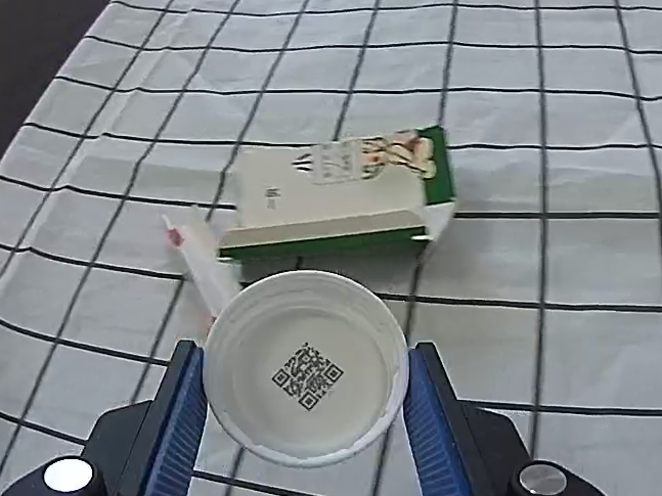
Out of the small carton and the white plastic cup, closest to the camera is the white plastic cup.
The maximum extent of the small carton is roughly 7.9 cm.
